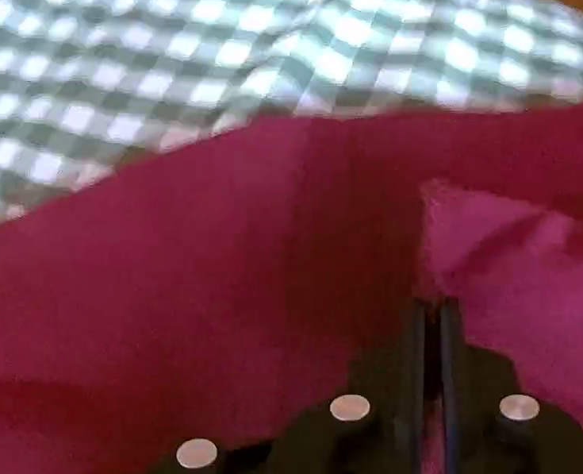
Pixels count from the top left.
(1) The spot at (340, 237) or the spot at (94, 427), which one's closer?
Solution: The spot at (94, 427)
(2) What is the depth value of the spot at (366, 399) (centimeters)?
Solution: Around 8 cm
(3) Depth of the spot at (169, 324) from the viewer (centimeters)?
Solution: Around 15 cm
